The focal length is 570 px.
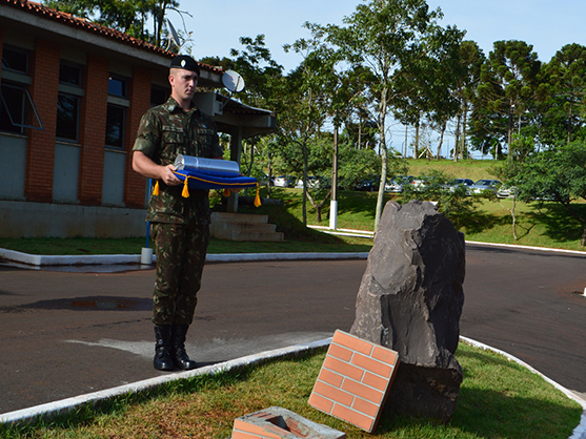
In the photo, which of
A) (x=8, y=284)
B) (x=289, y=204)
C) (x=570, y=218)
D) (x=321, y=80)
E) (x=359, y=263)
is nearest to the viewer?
(x=8, y=284)

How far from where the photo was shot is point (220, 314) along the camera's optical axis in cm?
752

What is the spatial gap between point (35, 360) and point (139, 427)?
1768mm

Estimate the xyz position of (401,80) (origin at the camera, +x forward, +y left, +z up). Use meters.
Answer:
(26.19, -5.01, 6.44)

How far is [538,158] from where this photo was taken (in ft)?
128

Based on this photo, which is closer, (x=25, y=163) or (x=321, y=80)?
(x=25, y=163)

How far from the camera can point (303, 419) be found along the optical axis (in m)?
3.35

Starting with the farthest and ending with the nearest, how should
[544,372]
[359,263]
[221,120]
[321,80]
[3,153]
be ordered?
[321,80] > [221,120] > [359,263] > [3,153] > [544,372]

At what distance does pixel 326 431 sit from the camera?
10.5 feet

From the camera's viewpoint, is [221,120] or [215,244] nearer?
[215,244]

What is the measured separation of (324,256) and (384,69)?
37.9ft

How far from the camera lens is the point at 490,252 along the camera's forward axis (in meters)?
28.5

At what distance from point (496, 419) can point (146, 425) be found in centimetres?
281

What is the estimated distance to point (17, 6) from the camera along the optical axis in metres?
13.9

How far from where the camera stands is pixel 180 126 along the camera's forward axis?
446cm

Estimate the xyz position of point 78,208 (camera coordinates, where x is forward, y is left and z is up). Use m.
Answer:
(16.46, 6.16, 0.31)

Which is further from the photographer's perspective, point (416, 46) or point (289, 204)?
point (289, 204)

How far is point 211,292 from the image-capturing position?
9.37 meters

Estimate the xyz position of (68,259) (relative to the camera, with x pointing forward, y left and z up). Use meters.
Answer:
(11.72, 4.58, -0.83)

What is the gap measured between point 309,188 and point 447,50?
23127 mm

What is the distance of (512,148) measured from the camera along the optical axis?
4243 cm

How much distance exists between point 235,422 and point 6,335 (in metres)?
3.25

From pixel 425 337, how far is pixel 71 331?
145 inches
